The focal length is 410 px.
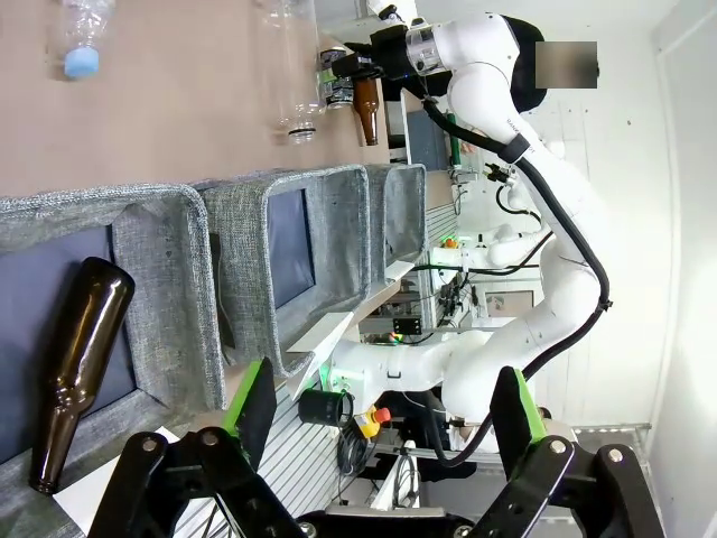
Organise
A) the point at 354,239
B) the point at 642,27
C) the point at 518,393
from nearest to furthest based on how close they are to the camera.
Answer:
the point at 518,393 → the point at 354,239 → the point at 642,27

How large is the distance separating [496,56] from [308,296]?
487mm

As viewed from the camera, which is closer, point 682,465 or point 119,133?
point 119,133

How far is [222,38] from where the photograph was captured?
1.482ft

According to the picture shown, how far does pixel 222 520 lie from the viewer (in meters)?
0.60

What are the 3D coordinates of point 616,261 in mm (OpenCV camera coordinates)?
(2247, -115, 3045)

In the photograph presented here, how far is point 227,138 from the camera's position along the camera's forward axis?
479 millimetres

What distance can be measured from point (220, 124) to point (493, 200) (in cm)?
284.7

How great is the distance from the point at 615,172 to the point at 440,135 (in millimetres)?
2094

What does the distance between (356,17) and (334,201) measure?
1.02 m

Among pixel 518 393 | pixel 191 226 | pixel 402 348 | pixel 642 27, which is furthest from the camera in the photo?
pixel 642 27

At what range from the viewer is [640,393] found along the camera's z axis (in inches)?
125.93

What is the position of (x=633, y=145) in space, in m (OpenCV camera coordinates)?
(2.307, -1.087, 2.739)

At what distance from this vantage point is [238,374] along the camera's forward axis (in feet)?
1.62

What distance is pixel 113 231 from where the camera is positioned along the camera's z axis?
323mm

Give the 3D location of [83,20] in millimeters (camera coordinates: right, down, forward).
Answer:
(-231, -214, 236)

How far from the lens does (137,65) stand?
33.8 centimetres

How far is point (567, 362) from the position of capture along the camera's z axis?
11.301 feet

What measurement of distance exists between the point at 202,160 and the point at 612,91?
3509 mm

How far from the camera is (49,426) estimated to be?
0.756 ft

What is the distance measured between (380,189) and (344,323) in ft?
0.84

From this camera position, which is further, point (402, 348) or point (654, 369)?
point (654, 369)
